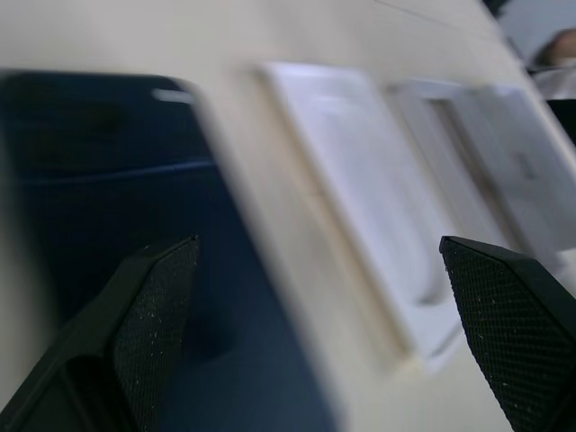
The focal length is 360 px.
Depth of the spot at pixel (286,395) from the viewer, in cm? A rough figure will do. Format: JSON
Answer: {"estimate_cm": 12}
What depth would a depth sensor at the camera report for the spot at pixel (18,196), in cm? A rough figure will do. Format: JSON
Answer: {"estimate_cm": 10}
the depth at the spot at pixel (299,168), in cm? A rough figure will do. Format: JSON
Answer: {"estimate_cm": 19}
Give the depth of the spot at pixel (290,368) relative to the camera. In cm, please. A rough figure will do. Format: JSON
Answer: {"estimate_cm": 13}
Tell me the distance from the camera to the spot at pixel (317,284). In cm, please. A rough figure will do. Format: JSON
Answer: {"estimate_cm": 16}
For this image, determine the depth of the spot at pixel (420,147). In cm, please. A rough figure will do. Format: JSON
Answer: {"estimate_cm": 27}
